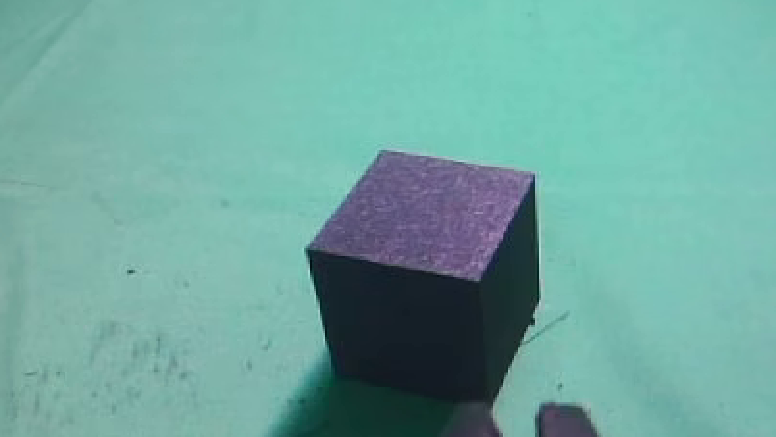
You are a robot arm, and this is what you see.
> How far past the fingertips, in the pointing direction, is the dark block located at (426, 257)? [cm]
14.2 cm along the approach axis.
> Which direction and how far sideways to align the fingertips with the dark block located at (426, 257)? [cm]
Around 2.1 cm left.
